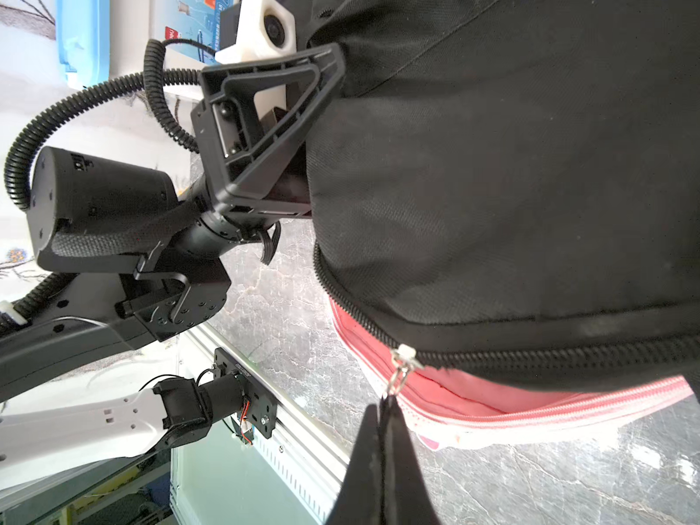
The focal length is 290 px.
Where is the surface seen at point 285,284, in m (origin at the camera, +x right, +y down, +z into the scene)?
(-0.095, 0.030, 0.462)

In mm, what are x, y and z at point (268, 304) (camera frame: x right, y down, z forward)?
(-131, 63, 499)

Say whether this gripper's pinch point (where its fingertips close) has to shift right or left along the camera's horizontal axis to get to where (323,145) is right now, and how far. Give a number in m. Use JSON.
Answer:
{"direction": "left", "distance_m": 0.024}

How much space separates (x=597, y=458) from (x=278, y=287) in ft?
1.354

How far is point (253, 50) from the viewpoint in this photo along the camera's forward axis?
199mm

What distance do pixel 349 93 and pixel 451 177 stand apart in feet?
0.259

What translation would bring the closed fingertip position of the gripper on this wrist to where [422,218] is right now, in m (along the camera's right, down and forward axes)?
(0.021, -0.067, 0.029)

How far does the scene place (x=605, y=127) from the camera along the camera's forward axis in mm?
97

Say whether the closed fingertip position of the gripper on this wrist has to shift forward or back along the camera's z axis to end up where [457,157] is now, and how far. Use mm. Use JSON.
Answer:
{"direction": "forward", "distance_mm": 28}

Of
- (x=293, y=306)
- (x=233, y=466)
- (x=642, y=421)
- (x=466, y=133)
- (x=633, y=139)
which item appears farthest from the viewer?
(x=233, y=466)

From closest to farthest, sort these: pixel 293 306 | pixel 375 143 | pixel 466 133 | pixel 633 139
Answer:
pixel 633 139, pixel 466 133, pixel 375 143, pixel 293 306

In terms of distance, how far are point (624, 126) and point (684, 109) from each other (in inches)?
0.67

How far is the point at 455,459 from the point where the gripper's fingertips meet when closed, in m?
0.255

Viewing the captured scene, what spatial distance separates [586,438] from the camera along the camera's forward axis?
0.699 feet

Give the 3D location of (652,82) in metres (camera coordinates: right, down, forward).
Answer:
(0.108, -0.060, 0.093)

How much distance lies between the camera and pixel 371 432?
8.2 cm

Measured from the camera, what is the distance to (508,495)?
258 millimetres

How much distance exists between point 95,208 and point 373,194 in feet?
0.562

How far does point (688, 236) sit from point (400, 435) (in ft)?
0.337

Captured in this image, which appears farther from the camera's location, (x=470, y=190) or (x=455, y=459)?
(x=455, y=459)

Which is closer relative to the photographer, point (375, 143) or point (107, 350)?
point (375, 143)

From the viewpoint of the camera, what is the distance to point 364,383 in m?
0.366

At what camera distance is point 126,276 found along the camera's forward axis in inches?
9.54

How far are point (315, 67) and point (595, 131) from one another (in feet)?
0.414

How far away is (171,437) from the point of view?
447 millimetres

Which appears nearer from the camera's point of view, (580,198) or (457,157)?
(580,198)

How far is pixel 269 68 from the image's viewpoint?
0.156m
